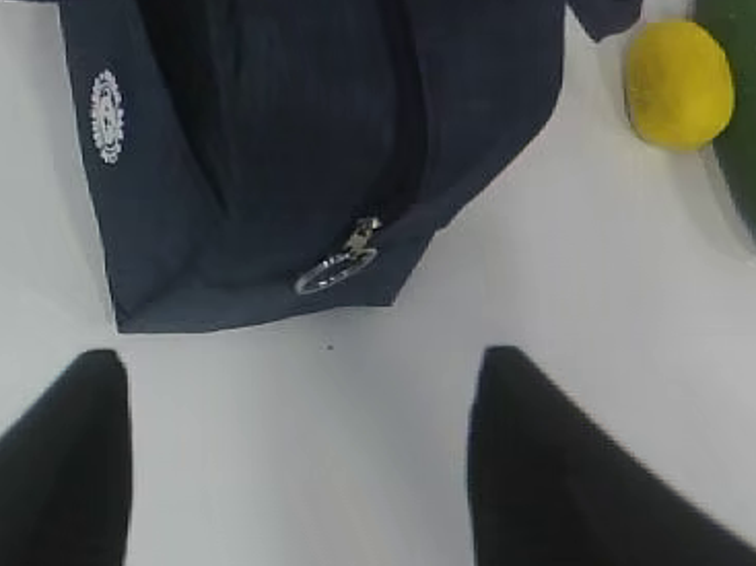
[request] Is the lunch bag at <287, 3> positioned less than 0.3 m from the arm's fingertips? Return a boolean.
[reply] True
